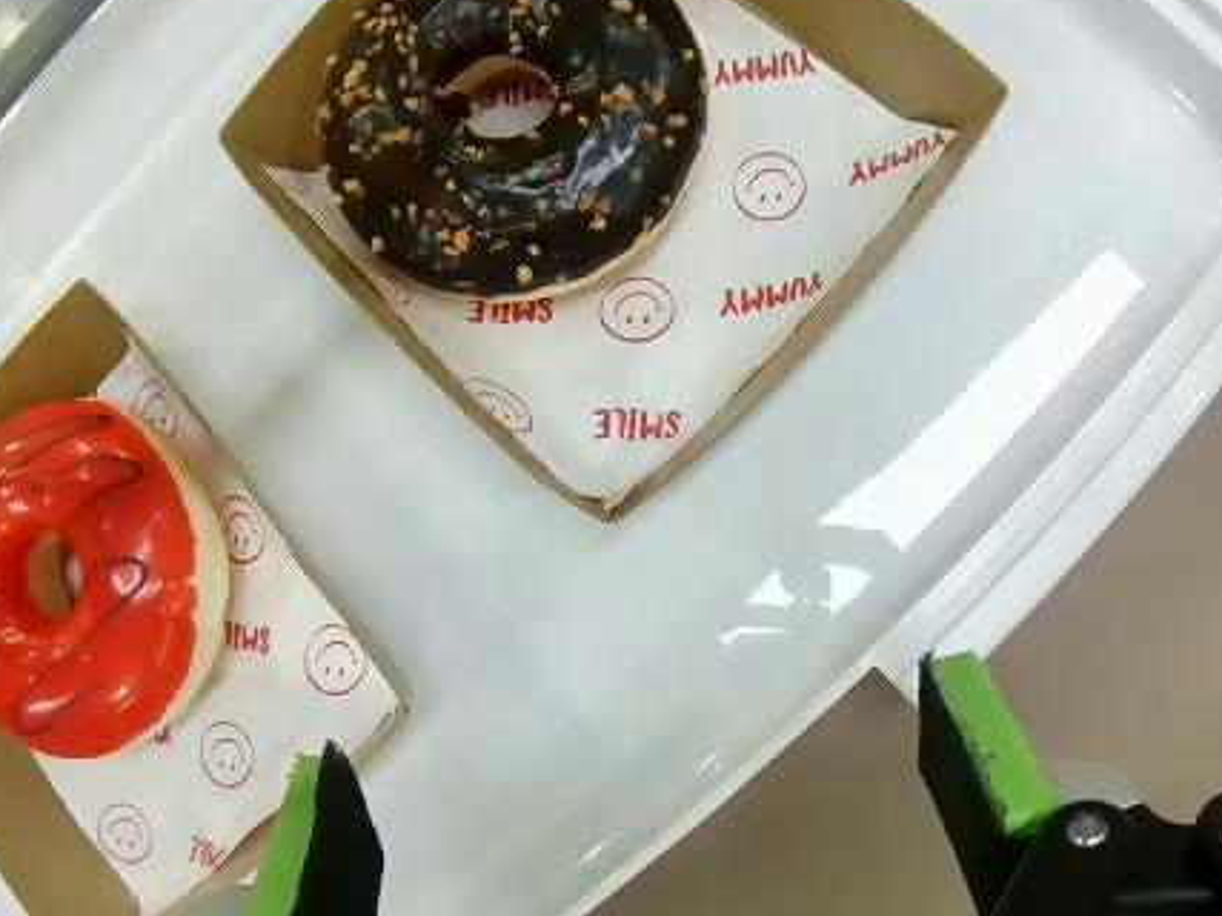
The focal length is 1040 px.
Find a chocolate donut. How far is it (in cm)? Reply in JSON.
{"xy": [470, 213], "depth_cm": 23.0}
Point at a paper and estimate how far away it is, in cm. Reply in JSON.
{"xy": [605, 376], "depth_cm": 24.7}
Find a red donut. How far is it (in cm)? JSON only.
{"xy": [78, 682], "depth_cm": 23.6}
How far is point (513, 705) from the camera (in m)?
0.241
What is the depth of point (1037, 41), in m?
0.231
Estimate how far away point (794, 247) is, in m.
0.241
